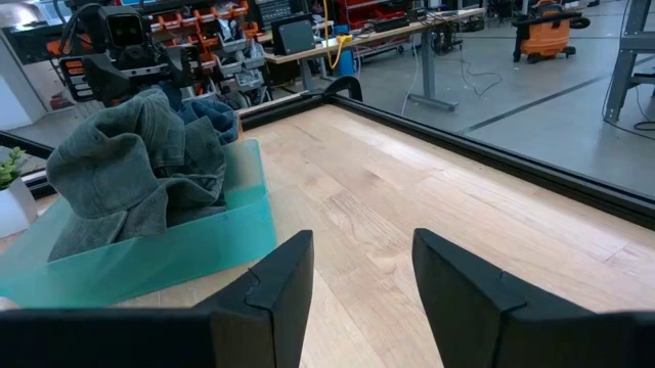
1. Tell me the distance from the viewpoint to pixel (x=86, y=215). A rough figure will do.
roughly 29cm
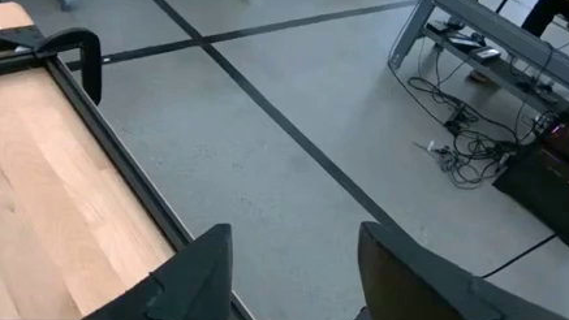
2. Tell me the distance from the viewpoint to pixel (x=449, y=1). A rough figure will do.
roughly 246cm
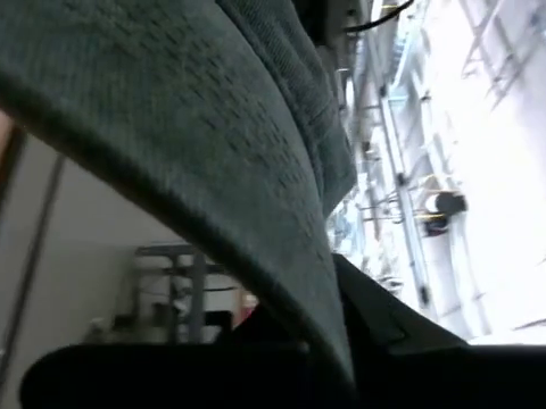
3. Tell me the distance from the viewpoint to pixel (x=443, y=307). A rough figure will do.
roughly 412cm
